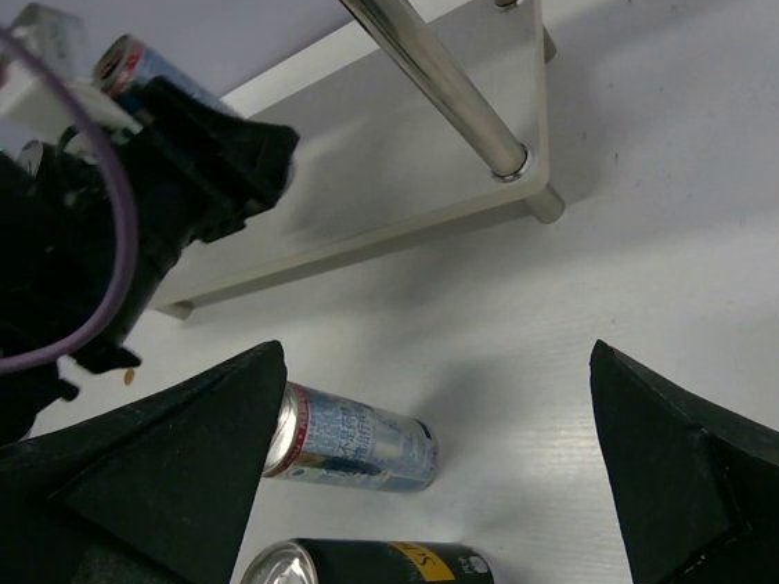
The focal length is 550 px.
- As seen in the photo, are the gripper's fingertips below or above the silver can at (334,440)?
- Above.
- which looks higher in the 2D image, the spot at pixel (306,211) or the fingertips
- The spot at pixel (306,211).
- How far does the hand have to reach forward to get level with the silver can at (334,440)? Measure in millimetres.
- Approximately 47 mm.
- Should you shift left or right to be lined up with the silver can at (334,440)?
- Left.
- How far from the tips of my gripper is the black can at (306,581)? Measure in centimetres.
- Approximately 13.8 cm.
